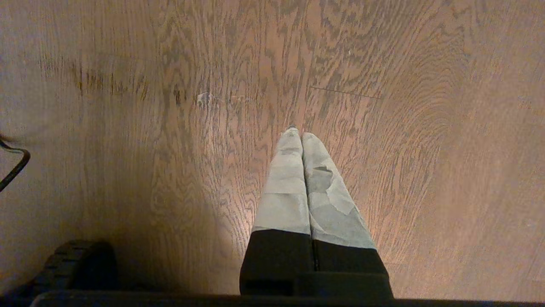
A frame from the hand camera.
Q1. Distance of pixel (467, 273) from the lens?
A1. 58.6 centimeters.

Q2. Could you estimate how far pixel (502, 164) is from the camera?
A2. 52.4 centimeters.

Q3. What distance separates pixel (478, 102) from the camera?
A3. 49.2 centimeters.

